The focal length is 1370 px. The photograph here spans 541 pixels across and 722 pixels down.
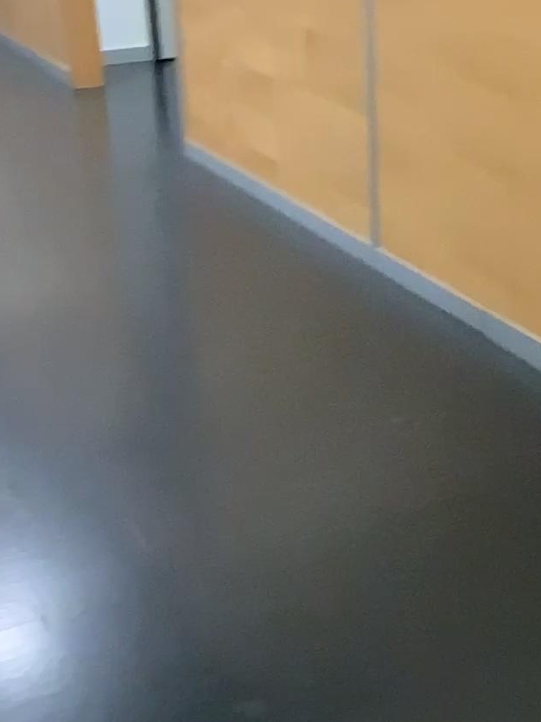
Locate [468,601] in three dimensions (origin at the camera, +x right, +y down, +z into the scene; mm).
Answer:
(369, 448, 2529)

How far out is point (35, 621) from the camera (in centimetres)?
257

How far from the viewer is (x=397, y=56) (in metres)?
3.81

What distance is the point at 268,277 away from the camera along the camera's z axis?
428cm

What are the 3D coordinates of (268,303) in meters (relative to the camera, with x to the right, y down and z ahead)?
(-0.01, -0.17, 4.06)

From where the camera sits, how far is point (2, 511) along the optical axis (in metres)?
2.97

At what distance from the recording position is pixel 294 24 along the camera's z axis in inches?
172

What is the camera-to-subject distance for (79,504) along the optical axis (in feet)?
9.78

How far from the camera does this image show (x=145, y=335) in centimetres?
387

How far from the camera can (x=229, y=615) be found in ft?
8.36

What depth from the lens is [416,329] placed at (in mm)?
3816
